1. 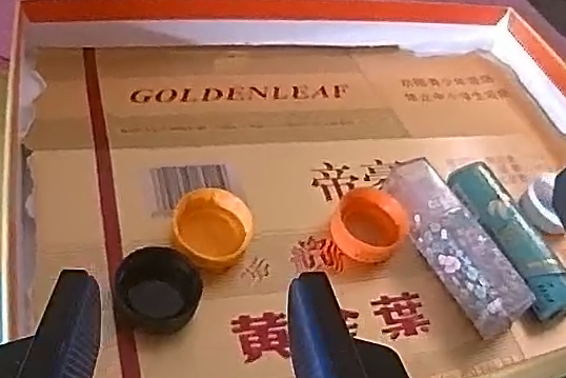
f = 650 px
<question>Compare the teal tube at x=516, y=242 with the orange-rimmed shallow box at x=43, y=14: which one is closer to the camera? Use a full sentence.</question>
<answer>Between the teal tube at x=516, y=242 and the orange-rimmed shallow box at x=43, y=14, the lens is nearest to the teal tube.</answer>
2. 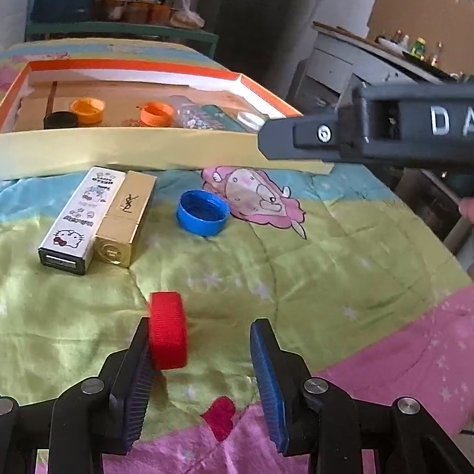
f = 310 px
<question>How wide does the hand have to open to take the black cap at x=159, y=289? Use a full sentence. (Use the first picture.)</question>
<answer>The real-world width of the black cap at x=159, y=289 is close to 1.2 inches.</answer>
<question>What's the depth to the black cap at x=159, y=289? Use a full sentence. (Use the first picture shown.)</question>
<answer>The z-distance from the camera to the black cap at x=159, y=289 is 8.7 inches.</answer>
